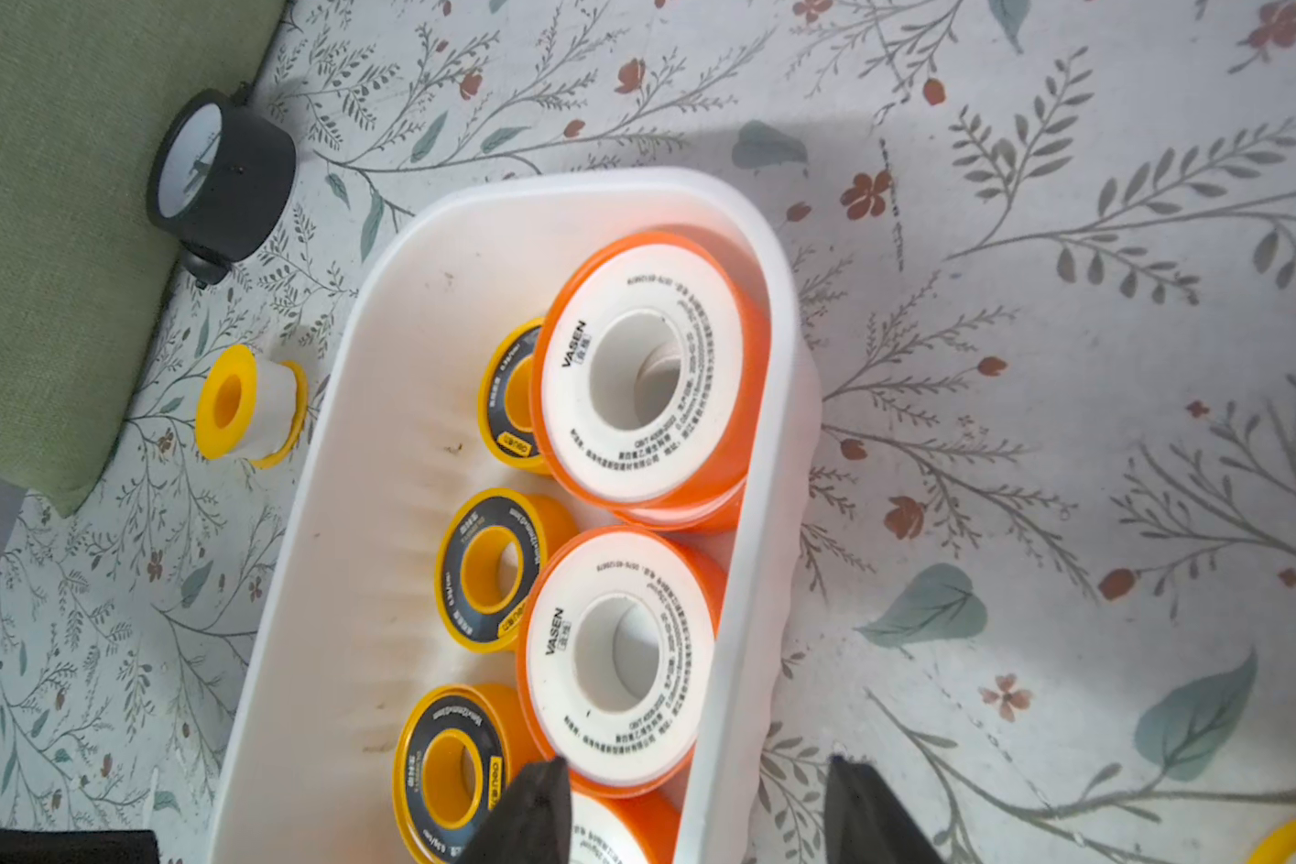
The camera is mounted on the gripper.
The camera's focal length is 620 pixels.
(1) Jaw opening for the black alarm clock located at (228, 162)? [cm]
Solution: approximately 8.8 cm
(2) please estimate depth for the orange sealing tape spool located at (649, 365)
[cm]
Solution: approximately 18.0 cm
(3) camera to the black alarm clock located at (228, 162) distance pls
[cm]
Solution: approximately 35.7 cm
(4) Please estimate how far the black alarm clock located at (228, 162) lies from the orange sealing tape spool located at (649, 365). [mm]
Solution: approximately 339 mm
